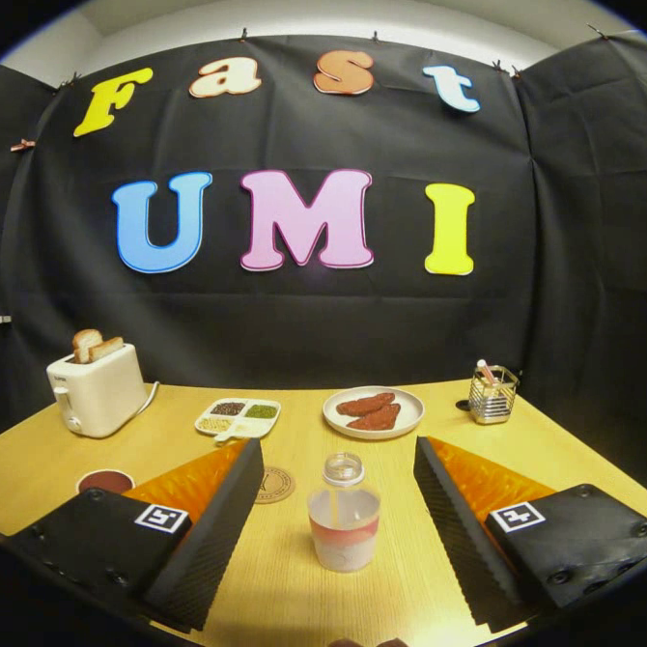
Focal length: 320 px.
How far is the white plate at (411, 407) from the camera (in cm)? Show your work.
True span ≈ 19.6 cm
Edges: (323, 412), (423, 412)
Span in pixels = 423 - 323 = 100 px
Depth = focal length * true span / span in pixels = 320 * 19.6 / 100 = 62.7 cm
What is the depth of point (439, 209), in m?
0.807
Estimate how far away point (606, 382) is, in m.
0.594
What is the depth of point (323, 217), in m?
0.769
